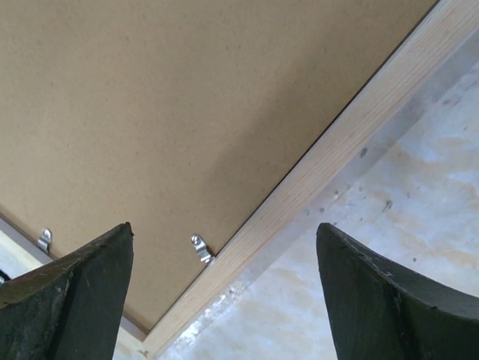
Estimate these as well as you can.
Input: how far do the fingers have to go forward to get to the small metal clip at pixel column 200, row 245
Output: 0.028m
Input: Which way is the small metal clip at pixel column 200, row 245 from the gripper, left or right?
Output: left
